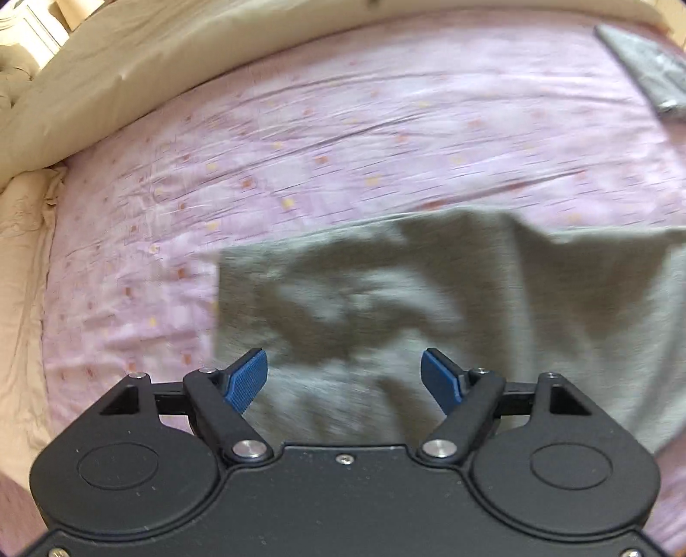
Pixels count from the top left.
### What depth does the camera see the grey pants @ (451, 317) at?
About 19.8 centimeters.

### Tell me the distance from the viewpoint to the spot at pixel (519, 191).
Roughly 23.8 centimeters.

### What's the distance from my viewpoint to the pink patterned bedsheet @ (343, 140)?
It's roughly 29.0 centimeters from the lens.

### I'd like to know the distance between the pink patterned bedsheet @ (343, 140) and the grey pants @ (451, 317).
Straight line: 19.6 centimeters.

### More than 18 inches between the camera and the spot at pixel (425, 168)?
no

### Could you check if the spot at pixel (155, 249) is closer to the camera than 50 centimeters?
yes

